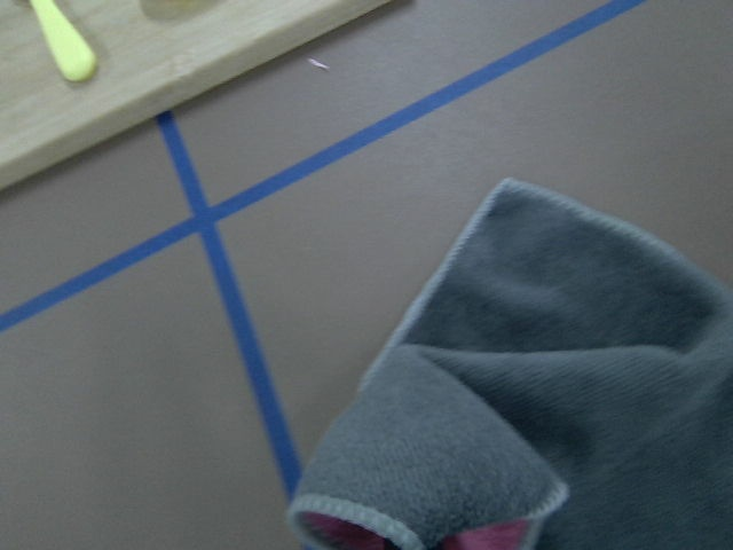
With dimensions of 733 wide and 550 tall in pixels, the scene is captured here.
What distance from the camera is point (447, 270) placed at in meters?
0.252

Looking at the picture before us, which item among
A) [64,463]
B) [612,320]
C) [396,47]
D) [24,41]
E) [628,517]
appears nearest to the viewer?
[628,517]

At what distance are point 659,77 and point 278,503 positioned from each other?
10.79 inches

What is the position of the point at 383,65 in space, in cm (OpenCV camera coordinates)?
(0.9, -11.7, 29.9)

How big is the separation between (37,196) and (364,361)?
223 millimetres

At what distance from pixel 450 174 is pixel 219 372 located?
0.151m

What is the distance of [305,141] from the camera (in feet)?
0.955

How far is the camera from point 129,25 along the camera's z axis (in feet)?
1.063

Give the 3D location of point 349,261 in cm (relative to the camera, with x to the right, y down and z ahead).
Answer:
(-0.9, -0.6, 26.2)

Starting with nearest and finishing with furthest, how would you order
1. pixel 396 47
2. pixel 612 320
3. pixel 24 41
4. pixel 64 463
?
pixel 612 320, pixel 64 463, pixel 396 47, pixel 24 41

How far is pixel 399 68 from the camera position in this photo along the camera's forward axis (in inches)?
11.66

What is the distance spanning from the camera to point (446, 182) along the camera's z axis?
26.7 cm

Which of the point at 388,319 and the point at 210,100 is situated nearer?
the point at 388,319

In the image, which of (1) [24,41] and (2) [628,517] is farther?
(1) [24,41]

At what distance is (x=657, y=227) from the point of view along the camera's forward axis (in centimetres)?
24.0

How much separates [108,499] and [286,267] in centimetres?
13.5

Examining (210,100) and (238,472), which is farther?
(210,100)

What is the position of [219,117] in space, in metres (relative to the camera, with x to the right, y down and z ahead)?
(-0.086, -0.091, 0.308)

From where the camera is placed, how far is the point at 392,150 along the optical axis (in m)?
0.279

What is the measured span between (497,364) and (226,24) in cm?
24.6

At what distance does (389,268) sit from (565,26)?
0.541 ft

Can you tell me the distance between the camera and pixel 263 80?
0.311m

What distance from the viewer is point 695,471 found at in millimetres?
200
